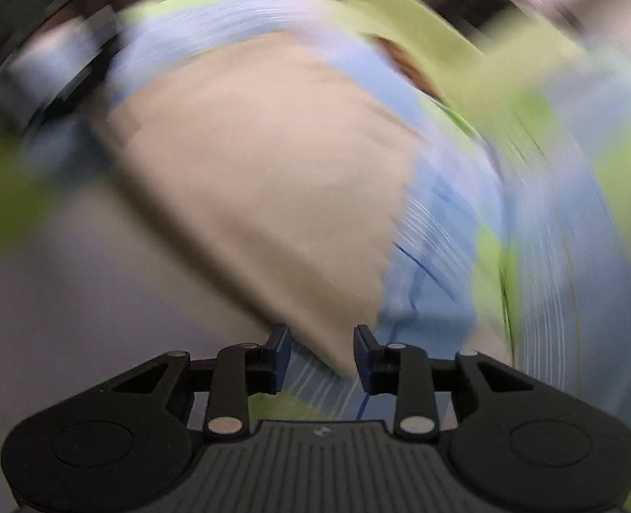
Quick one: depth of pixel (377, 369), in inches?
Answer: It's 3.6 inches away.
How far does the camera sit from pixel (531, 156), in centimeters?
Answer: That's 46.6 centimeters.
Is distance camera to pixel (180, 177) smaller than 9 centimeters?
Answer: no
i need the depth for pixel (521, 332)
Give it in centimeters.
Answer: Pixel (521, 332) sits about 26.1 centimeters away.
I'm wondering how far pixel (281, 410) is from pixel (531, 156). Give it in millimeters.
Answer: They're about 565 millimeters apart.
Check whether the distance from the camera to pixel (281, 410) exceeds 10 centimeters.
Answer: yes
